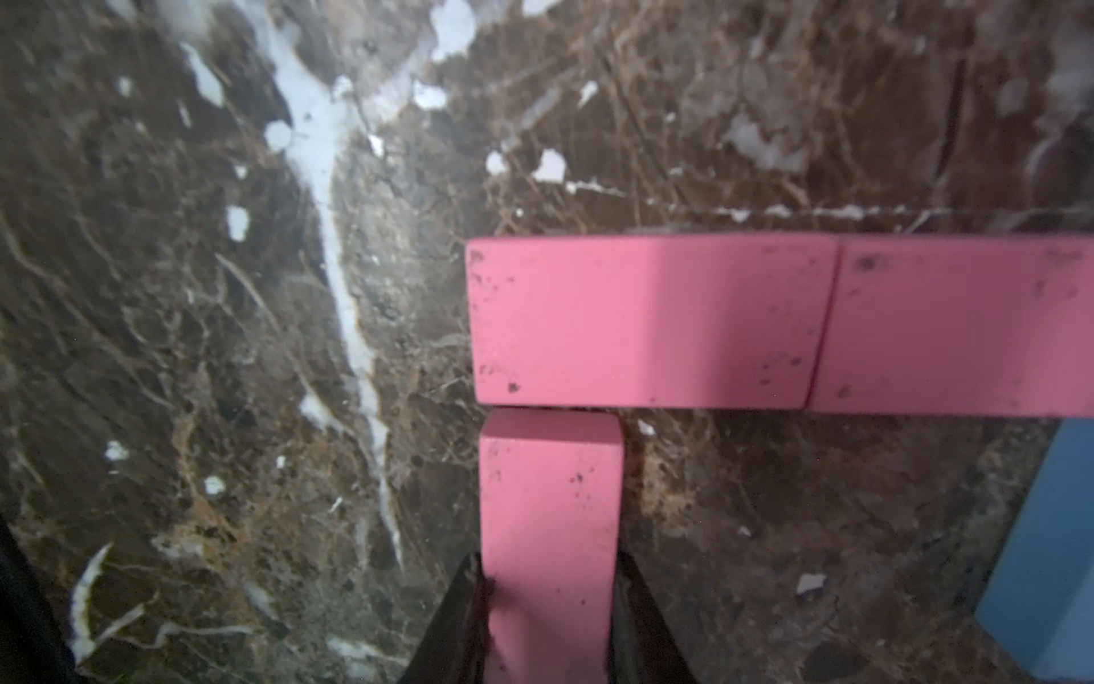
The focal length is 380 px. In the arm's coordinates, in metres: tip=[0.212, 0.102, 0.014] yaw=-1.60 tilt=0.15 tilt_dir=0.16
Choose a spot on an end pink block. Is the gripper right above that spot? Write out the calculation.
End pink block: at (645, 320)
Where the gripper would land: (543, 570)
Error right in the picture: about 0.017 m
Error up in the picture: about 0.063 m
Picture right, in the arm's axes = (cos(yaw), sin(yaw)) = (cos(-1.60), sin(-1.60)) = (-0.029, -1.000)
Picture up, in the arm's axes = (-sin(yaw), cos(yaw)) = (1.000, -0.029)
Move = error right * picture right + error up * picture up = 0.017 * (-0.029, -1.000) + 0.063 * (1.000, -0.029) = (0.063, -0.019) m
Goal = tip + move = (0.212, 0.102) + (0.063, -0.019) = (0.275, 0.083) m
Length of the move = sqrt(0.063^2 + (-0.019)^2) = 0.066 m
Lined up (within 0.02 m)? 0.066 >= 0.02, so no
